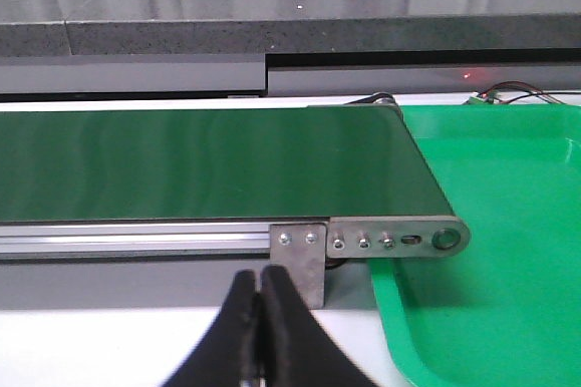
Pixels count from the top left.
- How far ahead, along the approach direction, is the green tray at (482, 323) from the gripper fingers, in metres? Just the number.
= 0.156
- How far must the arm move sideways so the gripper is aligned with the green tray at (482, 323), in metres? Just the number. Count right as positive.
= 0.134
